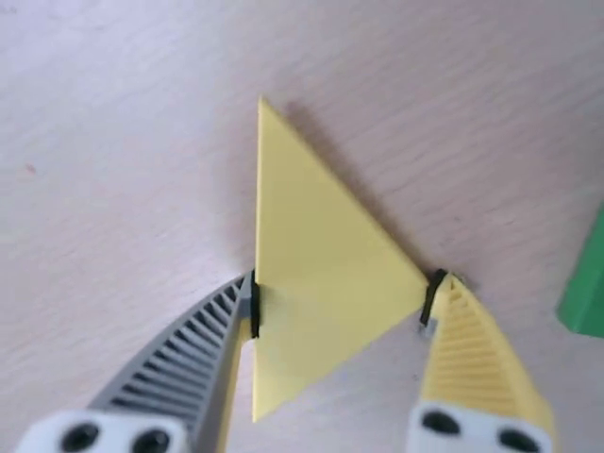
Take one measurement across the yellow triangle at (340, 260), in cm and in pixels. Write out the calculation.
True size ≈ 4.5 cm
Edge pixels: (256, 259), (411, 262)
Size in the image = sqrt((411 - 256)^2 + (262 - 259)^2) = 155 px
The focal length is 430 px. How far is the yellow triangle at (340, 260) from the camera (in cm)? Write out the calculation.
Distance = focal length * true size / size in the image = 430 * 4.5 / 155 = 12.5 cm
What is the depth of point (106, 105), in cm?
12.2
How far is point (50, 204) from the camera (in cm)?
13.5
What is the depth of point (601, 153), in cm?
12.1
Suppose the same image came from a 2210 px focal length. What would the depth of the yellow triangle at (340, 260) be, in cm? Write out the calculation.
Distance = focal length * true size / size in the image = 2210 * 4.5 / 155 = 64.2 cm
